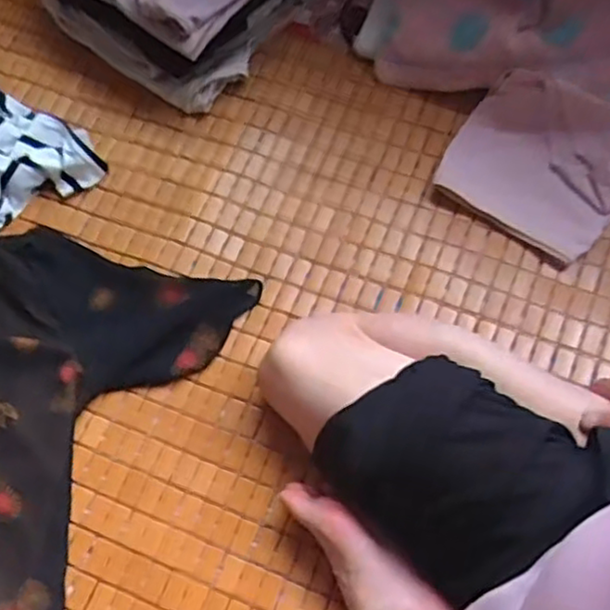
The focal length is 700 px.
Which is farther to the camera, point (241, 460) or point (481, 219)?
point (481, 219)

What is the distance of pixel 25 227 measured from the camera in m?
0.811

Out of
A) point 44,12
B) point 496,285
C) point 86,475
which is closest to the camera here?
point 86,475

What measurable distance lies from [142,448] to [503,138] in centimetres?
51.5

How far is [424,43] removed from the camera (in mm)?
843

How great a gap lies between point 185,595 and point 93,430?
190mm

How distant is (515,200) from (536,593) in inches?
20.33

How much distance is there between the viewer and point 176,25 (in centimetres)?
77.8

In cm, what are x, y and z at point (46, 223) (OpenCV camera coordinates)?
(-30.3, -9.5, 81.2)

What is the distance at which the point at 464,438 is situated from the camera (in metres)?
0.552

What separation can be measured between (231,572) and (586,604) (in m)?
0.389

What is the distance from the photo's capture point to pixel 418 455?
54.6cm

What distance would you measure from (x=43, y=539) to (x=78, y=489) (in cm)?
5.7

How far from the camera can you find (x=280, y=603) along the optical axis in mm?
623

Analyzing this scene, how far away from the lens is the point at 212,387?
71.9 centimetres

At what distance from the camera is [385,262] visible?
778 millimetres

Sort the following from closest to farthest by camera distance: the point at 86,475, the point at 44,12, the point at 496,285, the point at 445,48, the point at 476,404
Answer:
the point at 476,404 → the point at 86,475 → the point at 496,285 → the point at 445,48 → the point at 44,12

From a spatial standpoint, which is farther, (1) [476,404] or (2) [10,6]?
(2) [10,6]

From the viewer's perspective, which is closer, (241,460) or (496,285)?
(241,460)

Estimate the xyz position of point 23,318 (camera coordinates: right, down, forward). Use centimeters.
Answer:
(-30.7, 1.5, 74.7)

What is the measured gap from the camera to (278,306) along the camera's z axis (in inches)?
29.73

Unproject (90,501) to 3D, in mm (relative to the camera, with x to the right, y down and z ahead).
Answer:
(-211, 193, 670)

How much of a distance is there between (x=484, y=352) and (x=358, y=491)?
165 mm
